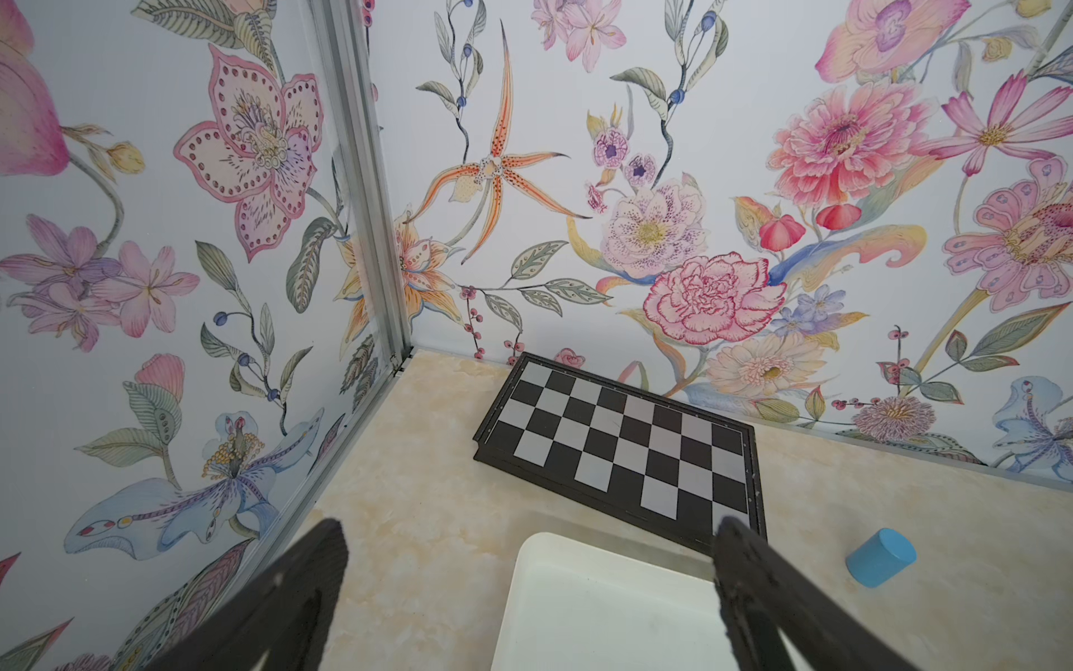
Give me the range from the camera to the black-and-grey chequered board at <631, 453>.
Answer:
17.0 inches.
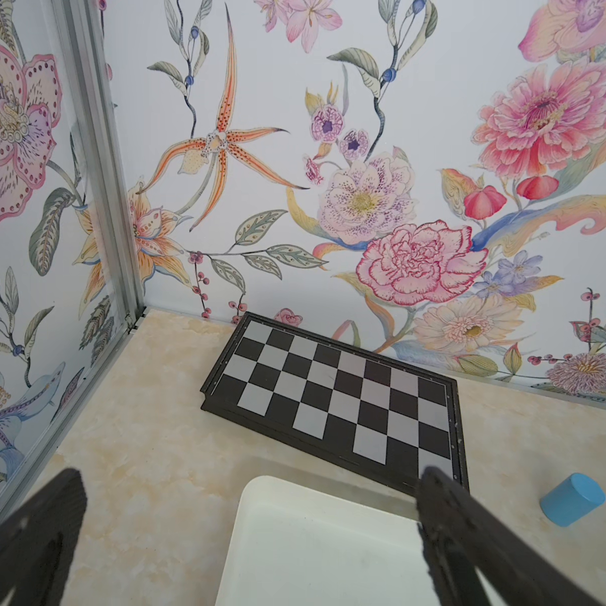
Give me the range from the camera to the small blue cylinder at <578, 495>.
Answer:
13.7 inches.
